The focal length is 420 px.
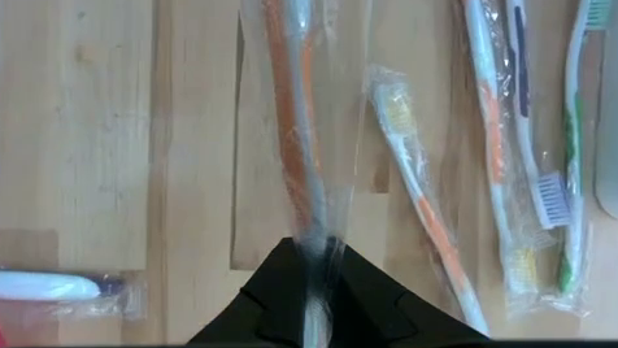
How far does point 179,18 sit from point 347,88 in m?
0.094

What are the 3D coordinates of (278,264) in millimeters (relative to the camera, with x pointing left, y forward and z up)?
(6, 87, -19)

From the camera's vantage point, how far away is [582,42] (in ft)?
0.843

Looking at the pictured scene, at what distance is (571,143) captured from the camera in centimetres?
25.7

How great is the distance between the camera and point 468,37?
24.8 centimetres

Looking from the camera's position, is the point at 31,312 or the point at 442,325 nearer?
the point at 442,325

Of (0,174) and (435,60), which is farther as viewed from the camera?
(435,60)

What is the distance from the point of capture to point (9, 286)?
192 mm

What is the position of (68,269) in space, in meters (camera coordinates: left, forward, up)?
(0.123, 0.205, -0.049)

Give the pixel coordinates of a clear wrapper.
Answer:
[288, 100]

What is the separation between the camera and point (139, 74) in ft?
0.689

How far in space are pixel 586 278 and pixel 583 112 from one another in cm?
10.2

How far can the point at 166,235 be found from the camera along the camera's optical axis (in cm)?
21.5

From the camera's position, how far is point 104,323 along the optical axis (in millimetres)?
209

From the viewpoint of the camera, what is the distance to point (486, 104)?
0.244 m

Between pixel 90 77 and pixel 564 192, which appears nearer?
pixel 90 77

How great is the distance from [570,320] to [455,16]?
0.647 ft

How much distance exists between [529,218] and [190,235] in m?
0.190
